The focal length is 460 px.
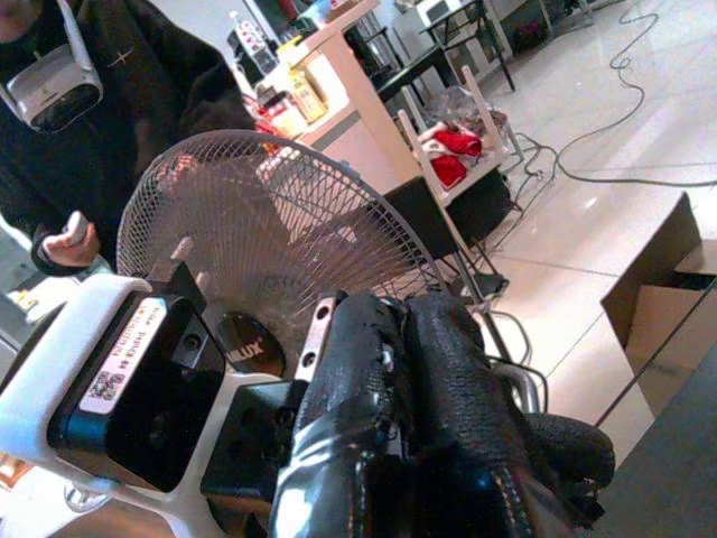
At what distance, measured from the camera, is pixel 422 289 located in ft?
1.231

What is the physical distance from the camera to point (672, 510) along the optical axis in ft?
0.984

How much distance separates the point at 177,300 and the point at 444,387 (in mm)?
76

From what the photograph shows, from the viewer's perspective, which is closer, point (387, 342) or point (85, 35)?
point (387, 342)

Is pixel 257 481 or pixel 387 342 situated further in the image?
pixel 257 481

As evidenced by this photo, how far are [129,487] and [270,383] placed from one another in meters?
0.046

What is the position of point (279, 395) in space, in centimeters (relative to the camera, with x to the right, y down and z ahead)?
(-2.3, 4.1, 14.1)

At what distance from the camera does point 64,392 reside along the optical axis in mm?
97

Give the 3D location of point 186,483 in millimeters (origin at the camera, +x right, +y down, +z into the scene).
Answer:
(-45, 58, 120)

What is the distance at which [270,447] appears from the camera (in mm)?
127

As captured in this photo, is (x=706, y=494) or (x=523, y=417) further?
(x=706, y=494)

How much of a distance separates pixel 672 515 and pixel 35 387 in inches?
14.56

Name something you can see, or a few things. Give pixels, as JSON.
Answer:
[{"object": "person", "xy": [102, 101]}]

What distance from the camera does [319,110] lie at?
1.533 meters

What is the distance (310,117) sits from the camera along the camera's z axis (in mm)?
1534

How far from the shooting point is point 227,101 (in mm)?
842

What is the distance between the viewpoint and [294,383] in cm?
13.8

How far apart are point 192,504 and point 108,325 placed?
0.177 ft
